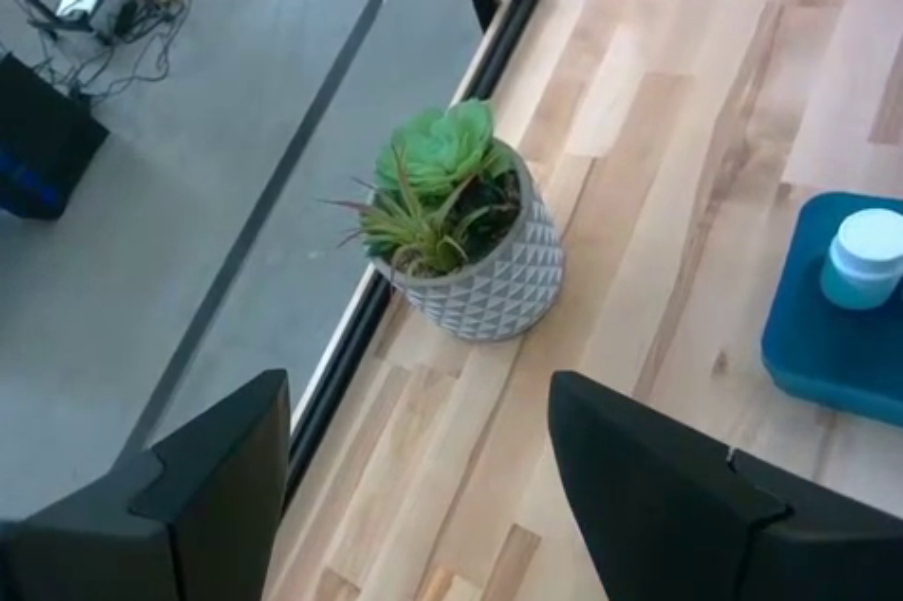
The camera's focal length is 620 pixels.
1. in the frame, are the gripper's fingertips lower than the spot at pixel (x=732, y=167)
Yes.
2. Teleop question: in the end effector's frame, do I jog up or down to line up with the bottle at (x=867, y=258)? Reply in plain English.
Move down.
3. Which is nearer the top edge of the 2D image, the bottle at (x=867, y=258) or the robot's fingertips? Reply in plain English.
The bottle at (x=867, y=258) is nearer the top of the 2D image than the robot's fingertips.
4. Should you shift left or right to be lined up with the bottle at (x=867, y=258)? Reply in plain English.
Right, as far as I can tell.
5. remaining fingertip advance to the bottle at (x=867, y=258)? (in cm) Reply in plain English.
Close to 25.0 centimetres.
